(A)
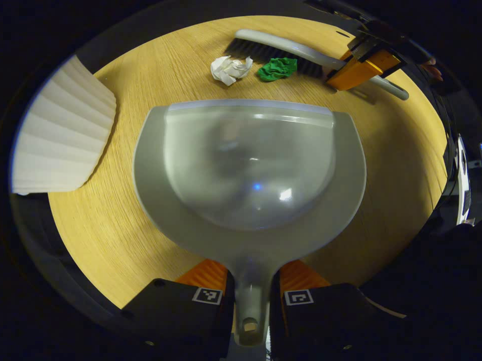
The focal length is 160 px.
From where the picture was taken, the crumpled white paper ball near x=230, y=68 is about 12.1 cm away.
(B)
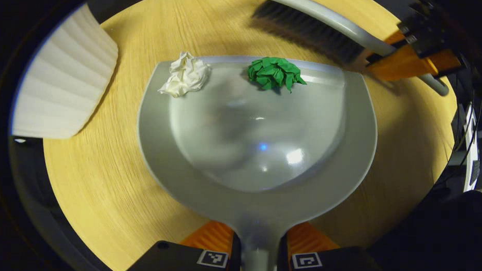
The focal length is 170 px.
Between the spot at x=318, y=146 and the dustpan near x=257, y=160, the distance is 6.0 cm.
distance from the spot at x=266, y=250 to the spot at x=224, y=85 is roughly 15.9 cm
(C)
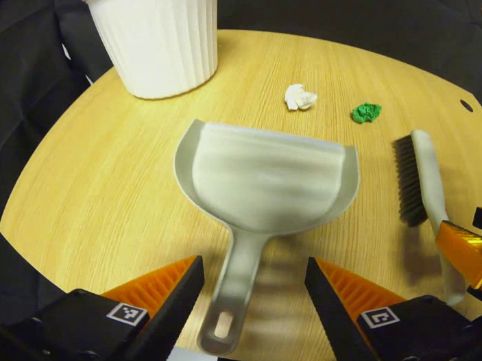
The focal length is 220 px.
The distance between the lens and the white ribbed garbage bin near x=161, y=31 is 18.9 cm.
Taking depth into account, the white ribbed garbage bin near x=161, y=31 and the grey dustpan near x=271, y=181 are 23.9 cm apart.
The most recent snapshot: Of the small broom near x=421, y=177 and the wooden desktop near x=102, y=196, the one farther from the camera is the wooden desktop.
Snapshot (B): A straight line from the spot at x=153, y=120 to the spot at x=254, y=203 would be 11.7 cm long.
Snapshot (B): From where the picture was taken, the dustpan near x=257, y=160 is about 14.3 cm away.
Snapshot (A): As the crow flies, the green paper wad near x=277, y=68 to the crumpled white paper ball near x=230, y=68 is 5.3 cm.
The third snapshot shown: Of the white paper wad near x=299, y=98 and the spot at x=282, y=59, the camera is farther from the spot at x=282, y=59.
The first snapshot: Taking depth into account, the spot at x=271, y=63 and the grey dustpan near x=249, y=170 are 14.2 cm apart.
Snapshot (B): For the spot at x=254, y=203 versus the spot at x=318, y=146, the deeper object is the spot at x=318, y=146.
